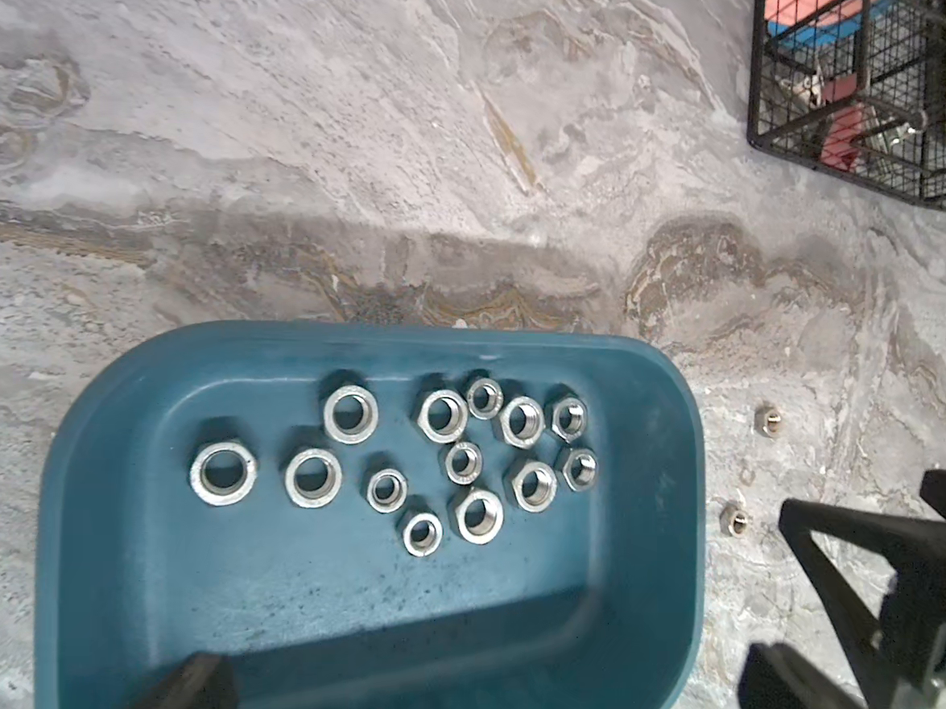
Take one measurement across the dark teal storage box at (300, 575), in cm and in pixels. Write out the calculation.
True span ~ 24.5 cm
Opposite edges: (37, 570), (702, 585)
Span in the image = sqrt((702 - 37)**2 + (585 - 570)**2) = 665 px
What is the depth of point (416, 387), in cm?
25.5
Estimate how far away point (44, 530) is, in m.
0.146
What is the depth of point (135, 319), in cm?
21.2
